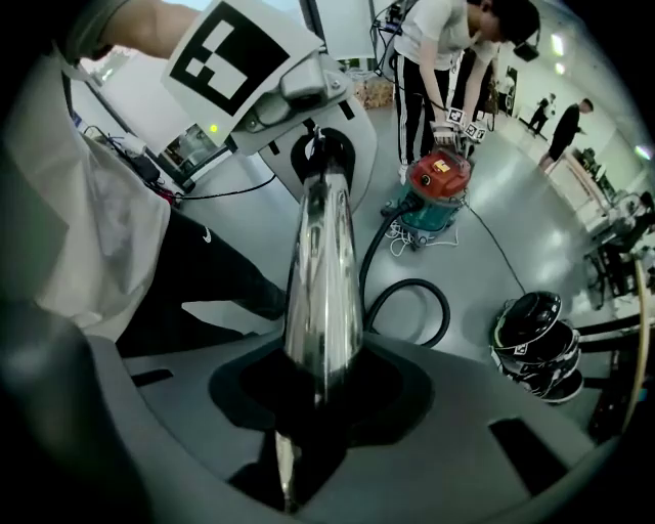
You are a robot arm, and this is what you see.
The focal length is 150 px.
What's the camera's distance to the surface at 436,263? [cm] 80.1 cm
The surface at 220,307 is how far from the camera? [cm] 93.1 cm
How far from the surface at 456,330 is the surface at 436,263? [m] 0.396 m
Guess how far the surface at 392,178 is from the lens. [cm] 110.5 cm
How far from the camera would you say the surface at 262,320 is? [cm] 85.4 cm
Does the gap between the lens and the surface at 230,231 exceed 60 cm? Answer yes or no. yes
